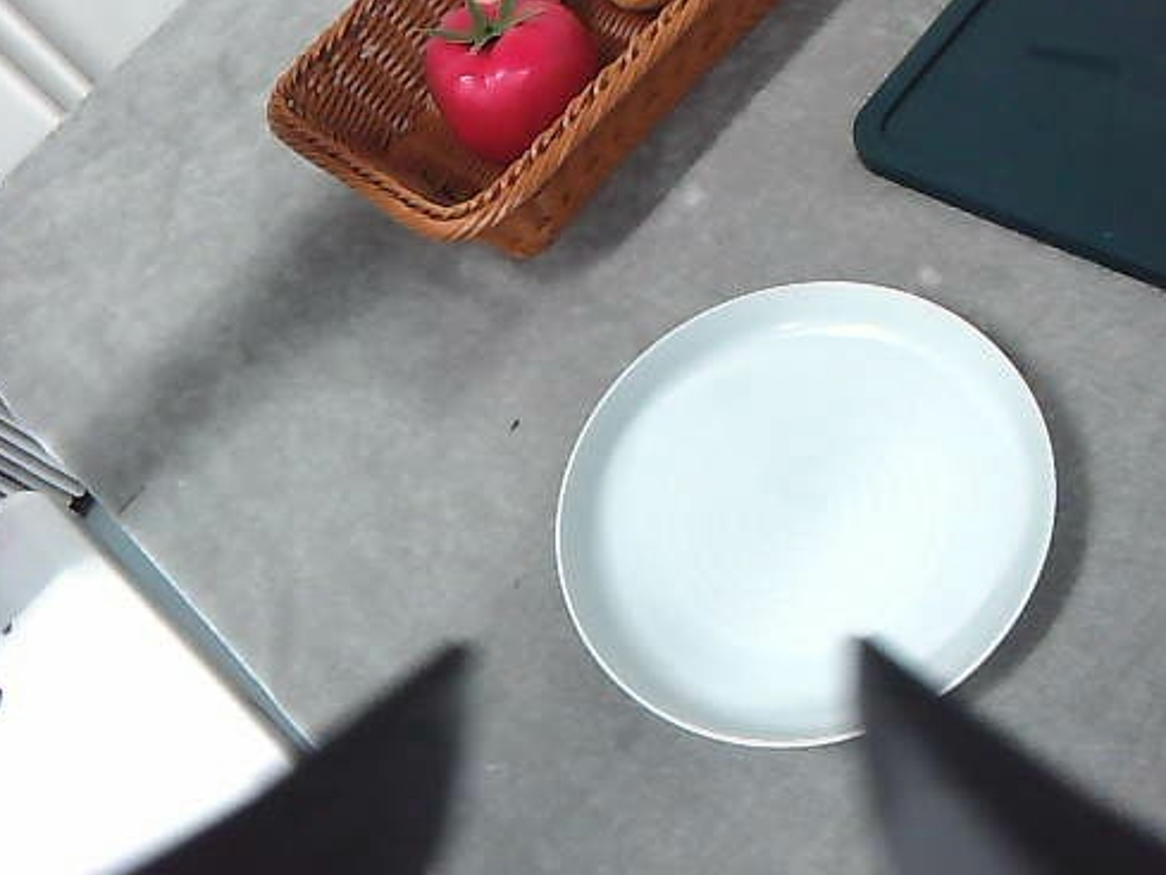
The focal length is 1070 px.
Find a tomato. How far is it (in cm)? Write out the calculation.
Position in the image: (506, 60)
Edge pixels: (447, 121), (562, 6)
Span in pixels = √((562 - 447)² + (121 - 6)²) = 163 px
Real span ≈ 7.9 cm
Distance = focal length · real span / span in pixels = 1070 · 7.9 / 163 = 51.9 cm
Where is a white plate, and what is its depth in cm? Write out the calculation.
Position in the image: (819, 470)
Edge pixels: (576, 620), (1034, 401)
Span in pixels = √((1034 - 576)² + (620 - 401)²) = 508 px
Real span ≈ 18.4 cm
Distance = focal length · real span / span in pixels = 1070 · 18.4 / 508 = 38.8 cm
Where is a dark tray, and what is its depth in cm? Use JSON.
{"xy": [1157, 101], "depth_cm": 43.6}
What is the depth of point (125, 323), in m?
0.611
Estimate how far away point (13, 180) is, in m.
0.732
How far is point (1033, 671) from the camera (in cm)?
35.0
